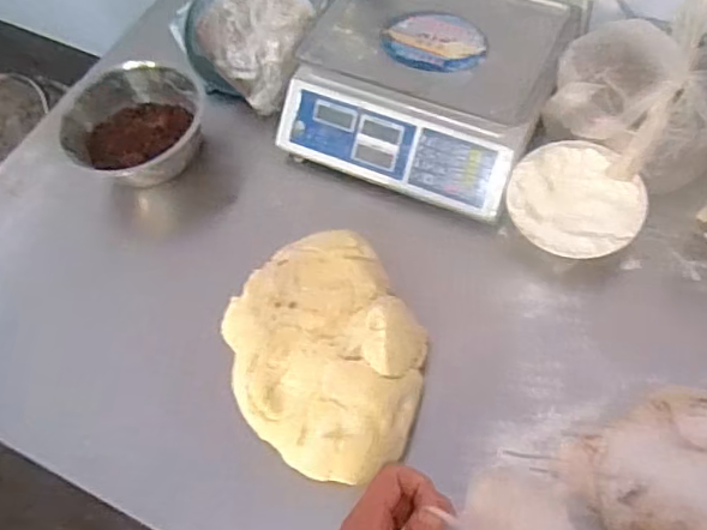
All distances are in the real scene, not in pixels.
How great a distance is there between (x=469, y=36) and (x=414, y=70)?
0.338 feet

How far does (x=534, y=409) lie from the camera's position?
784 millimetres

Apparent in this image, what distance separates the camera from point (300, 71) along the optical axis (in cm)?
96.9

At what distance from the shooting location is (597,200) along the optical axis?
2.740 ft

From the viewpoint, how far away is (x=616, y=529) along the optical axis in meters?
0.68

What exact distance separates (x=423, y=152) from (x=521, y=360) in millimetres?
298

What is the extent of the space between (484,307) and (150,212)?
515 mm

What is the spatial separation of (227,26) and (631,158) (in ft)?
1.89

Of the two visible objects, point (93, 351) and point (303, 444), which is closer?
point (303, 444)

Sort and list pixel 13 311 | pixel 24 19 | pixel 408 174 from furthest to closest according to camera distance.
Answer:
pixel 24 19 > pixel 13 311 > pixel 408 174

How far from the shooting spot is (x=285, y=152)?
1033 mm

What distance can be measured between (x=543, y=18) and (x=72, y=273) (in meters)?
0.76

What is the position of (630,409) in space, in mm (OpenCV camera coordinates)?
(312, 162, 747)

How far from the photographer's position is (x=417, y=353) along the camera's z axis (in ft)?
2.60

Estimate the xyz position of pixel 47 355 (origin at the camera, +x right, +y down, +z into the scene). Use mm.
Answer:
(-407, 120, 1016)

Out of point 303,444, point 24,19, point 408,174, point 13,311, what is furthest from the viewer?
point 24,19

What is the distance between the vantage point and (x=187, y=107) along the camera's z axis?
1.06 metres

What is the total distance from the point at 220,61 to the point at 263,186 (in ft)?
0.61

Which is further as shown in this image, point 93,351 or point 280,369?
point 93,351

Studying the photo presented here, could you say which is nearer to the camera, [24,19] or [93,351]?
[93,351]

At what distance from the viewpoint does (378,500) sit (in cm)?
48.2

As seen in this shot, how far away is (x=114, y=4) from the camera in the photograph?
2.03m

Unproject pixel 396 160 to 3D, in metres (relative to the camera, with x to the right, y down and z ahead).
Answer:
(0.061, -0.141, 0.916)
